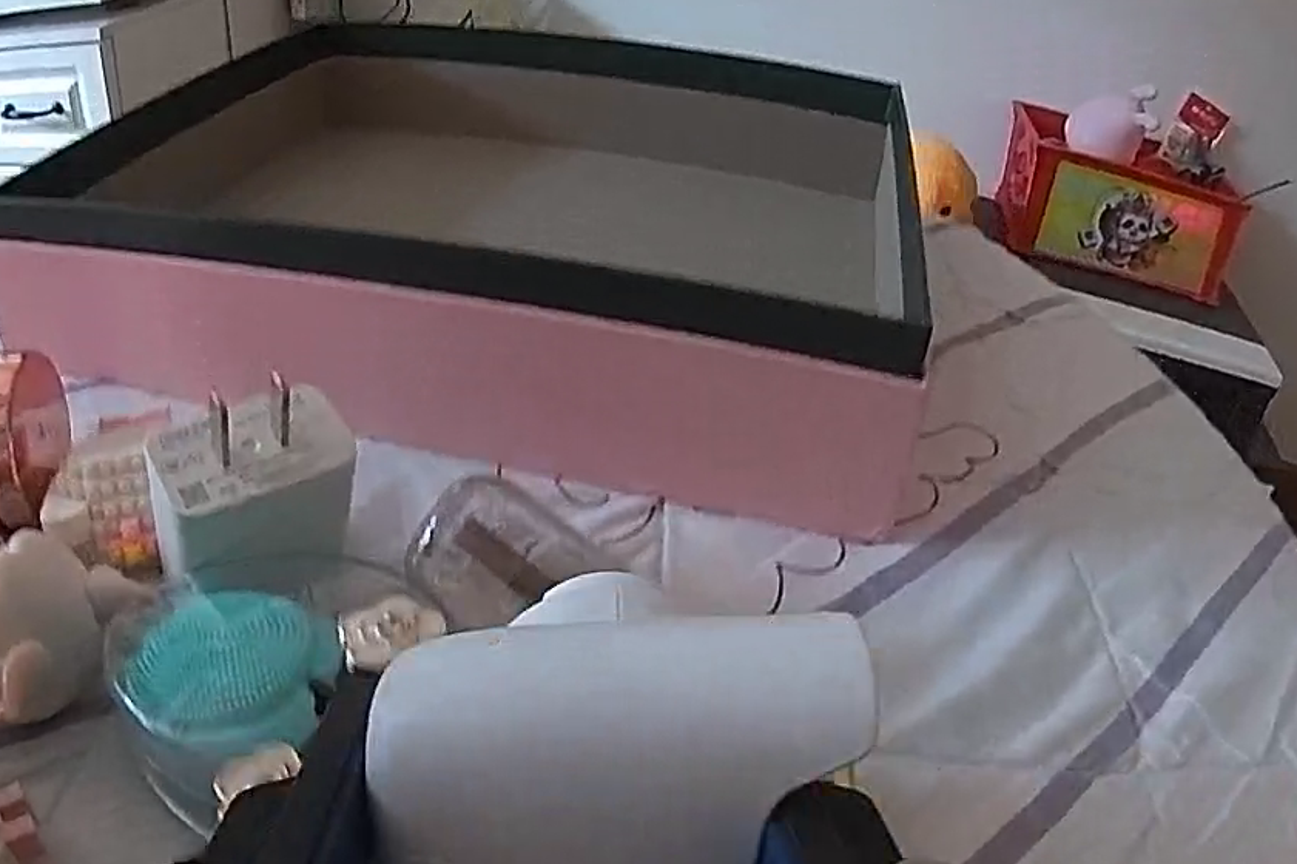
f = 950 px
Say the depth of the white charger at (258, 475).
Options: 12.8 in | 6.9 in
6.9 in
Say the depth of the red toy box at (1149, 224).
Options: 41.0 in | 20.4 in
41.0 in
Say the depth of the pink-sided box at (696, 351).
Options: 8.2 in | 17.3 in | 36.7 in | 3.9 in
8.2 in
is the white charger at (258, 475) thinner than 0.82 in across
Options: No | Yes
No
